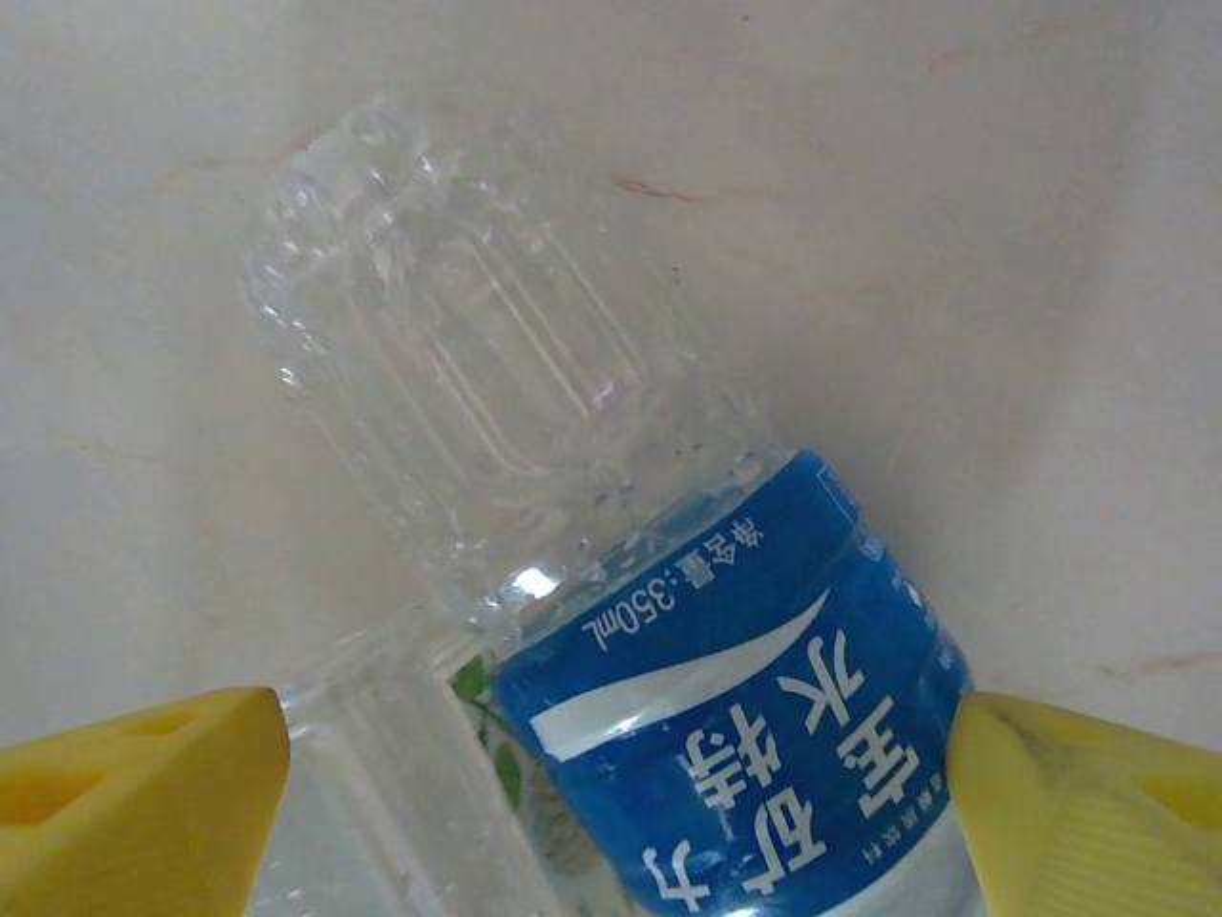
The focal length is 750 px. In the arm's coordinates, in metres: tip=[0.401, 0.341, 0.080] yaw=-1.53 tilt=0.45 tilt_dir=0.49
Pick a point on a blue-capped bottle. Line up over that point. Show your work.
Blue-capped bottle: pixel (732, 682)
Spot straight below the gripper: (617, 726)
Offset right in the image ≈ 0.013 m
Offset up in the image ≈ 0.007 m
Image right, in the arm's axes = (cos(yaw), sin(yaw)) = (cos(-1.53), sin(-1.53)) = (0.041, -0.999)
Image up, in the arm's axes = (-sin(yaw), cos(yaw)) = (0.999, 0.041)
Move = offset right * image right + offset up * image up = 0.013 * (0.041, -0.999) + 0.007 * (0.999, 0.041) = (0.008, -0.013) m
Goal = tip + move = (0.401, 0.341) + (0.008, -0.013) = (0.409, 0.328) m
Length of the move = sqrt(0.008^2 + (-0.013)^2) = 0.015 m
Already lined up (within 0.02 m)? 0.015 < 0.02, so yes
